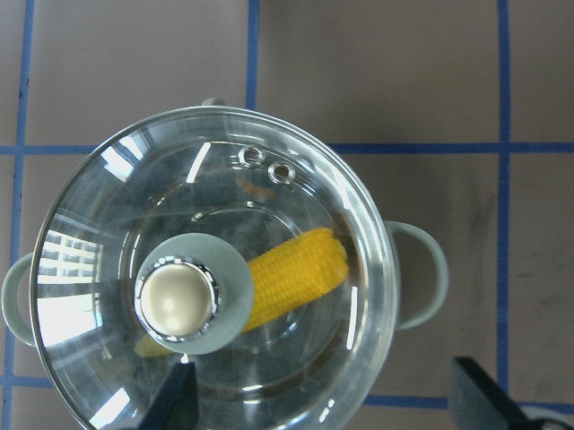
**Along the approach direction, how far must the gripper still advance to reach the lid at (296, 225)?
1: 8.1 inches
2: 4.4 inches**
1

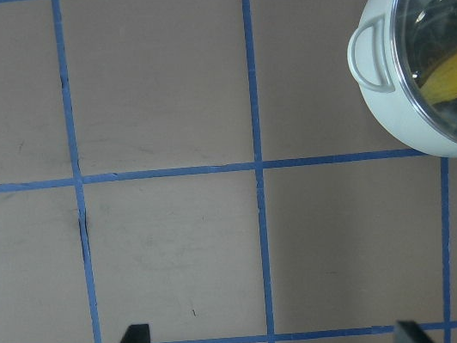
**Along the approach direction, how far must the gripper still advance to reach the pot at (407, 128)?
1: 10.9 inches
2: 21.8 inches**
1

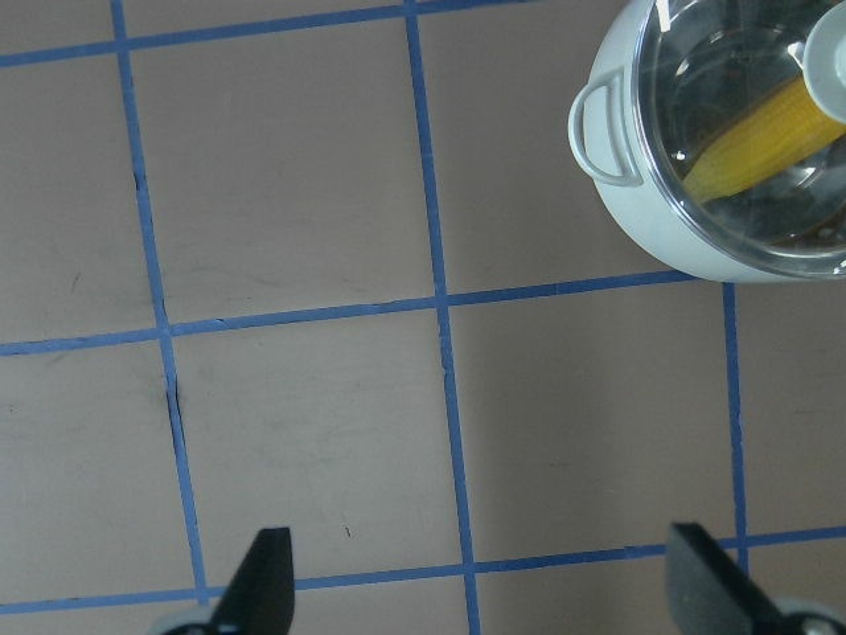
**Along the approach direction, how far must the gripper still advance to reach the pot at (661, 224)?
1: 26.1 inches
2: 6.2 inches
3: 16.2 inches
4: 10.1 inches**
4

